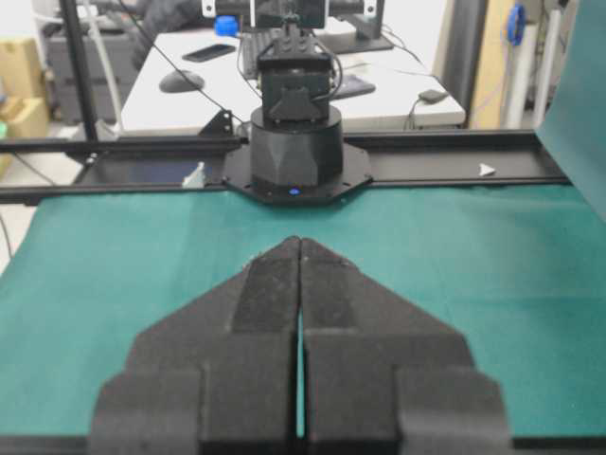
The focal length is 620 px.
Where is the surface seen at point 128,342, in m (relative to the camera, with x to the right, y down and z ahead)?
(-0.155, 0.096, 0.559)

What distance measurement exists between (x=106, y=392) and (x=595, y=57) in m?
0.711

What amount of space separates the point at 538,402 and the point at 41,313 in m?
0.457

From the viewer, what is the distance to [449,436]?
78 mm

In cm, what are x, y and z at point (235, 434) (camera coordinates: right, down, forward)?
(-0.8, 2.5, 7.8)

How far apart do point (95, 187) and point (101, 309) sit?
264 mm

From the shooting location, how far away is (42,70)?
3.438 m

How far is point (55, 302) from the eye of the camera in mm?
609

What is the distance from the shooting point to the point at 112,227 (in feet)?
2.409

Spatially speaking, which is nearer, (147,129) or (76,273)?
(76,273)

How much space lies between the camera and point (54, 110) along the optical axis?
11.593 ft

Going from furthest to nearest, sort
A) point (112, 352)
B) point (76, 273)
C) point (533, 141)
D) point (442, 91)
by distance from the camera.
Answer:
point (442, 91)
point (533, 141)
point (76, 273)
point (112, 352)

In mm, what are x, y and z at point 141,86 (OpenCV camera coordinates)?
(-310, -294, 1211)

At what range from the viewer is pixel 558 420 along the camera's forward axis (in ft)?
1.574

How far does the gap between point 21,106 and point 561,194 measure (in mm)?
3169

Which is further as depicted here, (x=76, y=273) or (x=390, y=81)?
(x=390, y=81)

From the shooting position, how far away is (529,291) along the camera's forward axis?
0.623 meters

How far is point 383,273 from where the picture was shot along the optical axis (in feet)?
2.141

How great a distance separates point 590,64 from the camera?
675mm

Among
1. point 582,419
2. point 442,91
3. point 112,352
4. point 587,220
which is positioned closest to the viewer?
point 582,419

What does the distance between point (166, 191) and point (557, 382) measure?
1.708 feet

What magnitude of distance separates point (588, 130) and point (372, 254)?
0.285 m

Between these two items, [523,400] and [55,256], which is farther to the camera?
[55,256]
